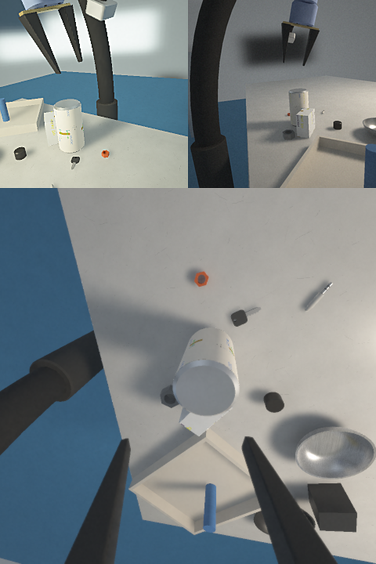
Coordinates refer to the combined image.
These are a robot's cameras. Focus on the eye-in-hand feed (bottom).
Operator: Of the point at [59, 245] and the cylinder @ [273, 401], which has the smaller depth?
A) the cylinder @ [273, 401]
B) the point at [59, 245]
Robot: A
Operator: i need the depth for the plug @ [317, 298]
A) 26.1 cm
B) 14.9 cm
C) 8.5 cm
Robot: A
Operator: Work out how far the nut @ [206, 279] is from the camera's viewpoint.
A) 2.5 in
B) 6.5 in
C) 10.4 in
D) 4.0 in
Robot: C
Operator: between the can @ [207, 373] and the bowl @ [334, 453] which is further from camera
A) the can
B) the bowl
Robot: B
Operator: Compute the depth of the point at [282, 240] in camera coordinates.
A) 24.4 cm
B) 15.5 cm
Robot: A
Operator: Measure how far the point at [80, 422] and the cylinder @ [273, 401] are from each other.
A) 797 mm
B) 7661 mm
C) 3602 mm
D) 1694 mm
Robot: D
